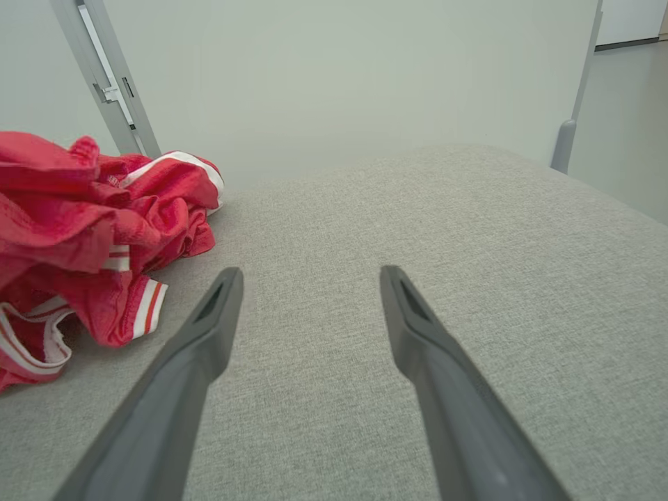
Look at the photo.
(1) In this picture, how far from the camera is the garment at (42, 243)?
Solution: 15.3 centimetres.
(2) Is point (444, 402) more than 3 centimetres from where the picture was taken? True or false?
Solution: True.
(3) Find the distance between point (140, 147) and the camera.
Solution: 66.6 centimetres.
